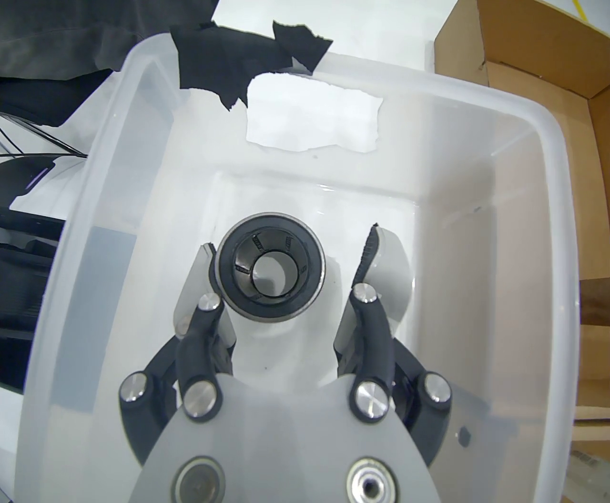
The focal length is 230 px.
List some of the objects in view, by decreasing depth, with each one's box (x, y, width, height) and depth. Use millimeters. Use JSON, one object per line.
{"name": "white paper piece", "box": [10, 156, 75, 64], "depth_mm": 398}
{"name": "clear plastic bin", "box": [15, 35, 564, 468], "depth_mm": 137}
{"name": "white paper piece", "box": [246, 73, 137, 80], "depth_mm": 122}
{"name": "black fabric", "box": [171, 22, 161, 88], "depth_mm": 98}
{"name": "black tape", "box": [273, 21, 60, 52], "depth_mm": 89}

